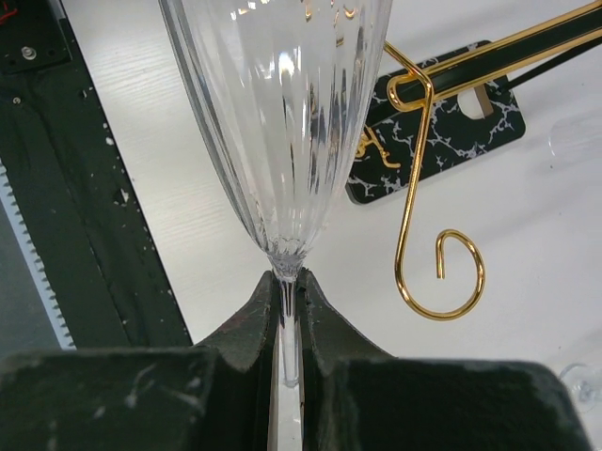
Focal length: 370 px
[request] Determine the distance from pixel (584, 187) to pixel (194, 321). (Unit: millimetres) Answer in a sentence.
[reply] From pixel (584, 187) to pixel (194, 321) it is 571 mm.
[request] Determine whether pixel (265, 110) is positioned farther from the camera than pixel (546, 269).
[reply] No
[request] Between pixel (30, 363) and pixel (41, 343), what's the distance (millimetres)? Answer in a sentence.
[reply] The real-world distance between pixel (30, 363) and pixel (41, 343) is approximately 458 mm.
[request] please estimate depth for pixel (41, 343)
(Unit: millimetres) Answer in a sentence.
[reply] The range from the camera to pixel (41, 343) is 396 mm.
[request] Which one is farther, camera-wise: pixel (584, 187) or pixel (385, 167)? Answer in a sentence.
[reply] Between pixel (584, 187) and pixel (385, 167), the greater distance from the camera belongs to pixel (584, 187).
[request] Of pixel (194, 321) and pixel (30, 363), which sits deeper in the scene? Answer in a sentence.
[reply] Between pixel (194, 321) and pixel (30, 363), the one lying at greater depth is pixel (194, 321).
